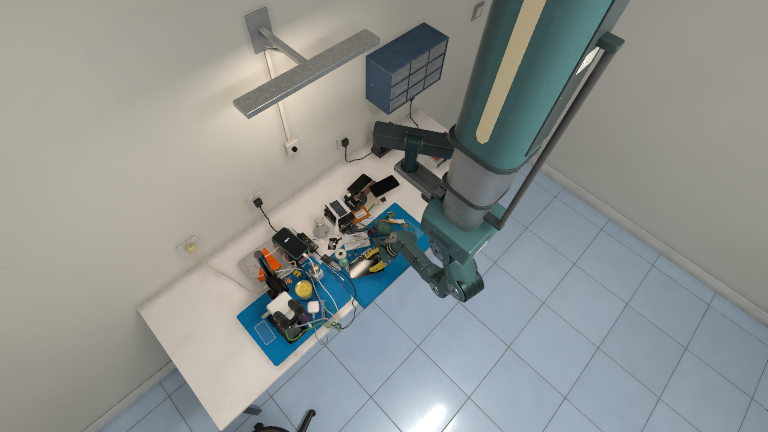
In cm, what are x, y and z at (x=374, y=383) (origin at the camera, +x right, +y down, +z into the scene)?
(-5.6, 98.1, 217.1)

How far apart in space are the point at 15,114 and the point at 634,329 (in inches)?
121.18

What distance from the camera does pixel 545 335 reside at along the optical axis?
2.357 m

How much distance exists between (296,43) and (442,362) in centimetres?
188.7

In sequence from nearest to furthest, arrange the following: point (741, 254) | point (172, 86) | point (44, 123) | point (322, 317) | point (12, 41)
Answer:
point (12, 41)
point (44, 123)
point (172, 86)
point (322, 317)
point (741, 254)

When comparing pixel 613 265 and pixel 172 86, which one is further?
pixel 613 265

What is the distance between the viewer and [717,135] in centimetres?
200.6

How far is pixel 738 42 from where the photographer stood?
172.4 cm

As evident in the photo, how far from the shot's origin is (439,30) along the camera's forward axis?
193.5 centimetres

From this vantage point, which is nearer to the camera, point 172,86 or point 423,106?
point 172,86

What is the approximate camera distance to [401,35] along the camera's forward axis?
1.725m

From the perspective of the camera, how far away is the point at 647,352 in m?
2.330

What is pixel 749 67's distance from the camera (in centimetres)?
174.9

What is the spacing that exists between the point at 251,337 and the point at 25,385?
33.36 inches

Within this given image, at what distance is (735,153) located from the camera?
199.6 cm

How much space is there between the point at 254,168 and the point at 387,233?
2.199 feet

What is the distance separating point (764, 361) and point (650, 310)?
694 mm

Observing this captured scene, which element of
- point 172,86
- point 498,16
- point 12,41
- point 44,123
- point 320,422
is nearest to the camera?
point 498,16

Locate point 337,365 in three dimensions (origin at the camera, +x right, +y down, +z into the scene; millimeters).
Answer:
(-278, 892, 2212)

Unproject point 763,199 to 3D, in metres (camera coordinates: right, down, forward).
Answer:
(2.080, -0.090, 2.032)

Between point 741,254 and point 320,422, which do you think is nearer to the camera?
point 320,422

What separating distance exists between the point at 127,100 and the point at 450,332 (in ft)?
6.660

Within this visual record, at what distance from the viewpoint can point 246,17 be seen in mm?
1117
